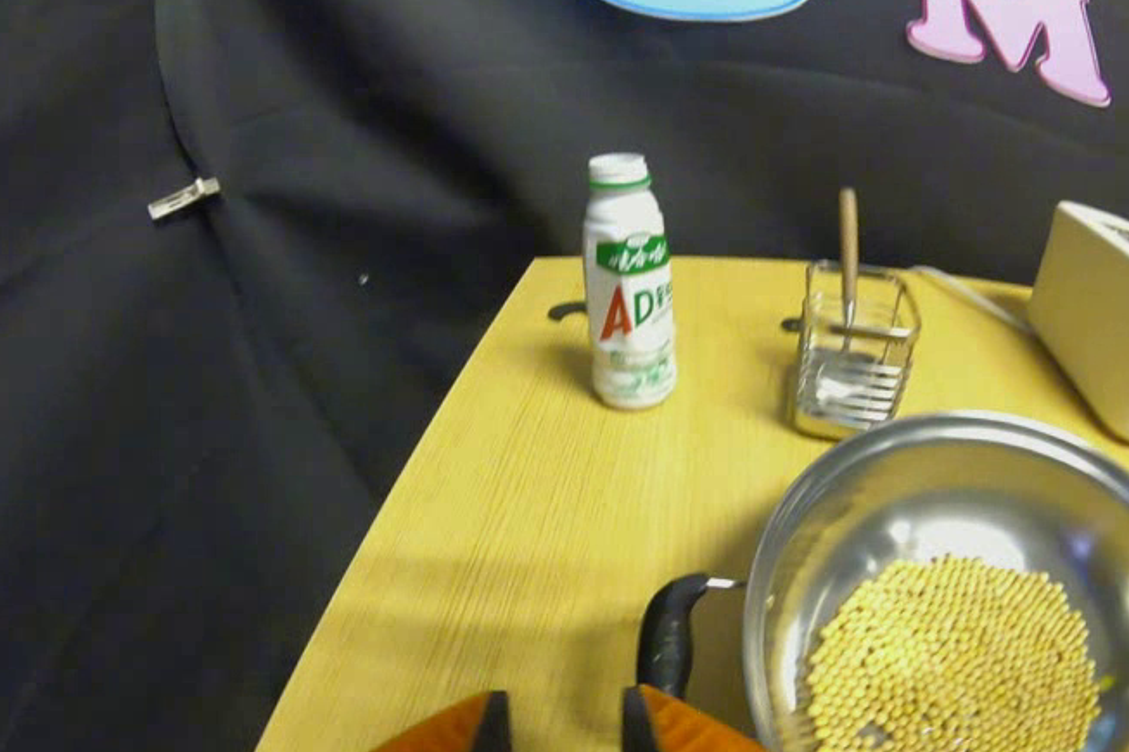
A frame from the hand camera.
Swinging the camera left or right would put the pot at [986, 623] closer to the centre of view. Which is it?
Right.
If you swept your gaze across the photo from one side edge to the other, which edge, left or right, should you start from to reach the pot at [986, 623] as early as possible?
Right.
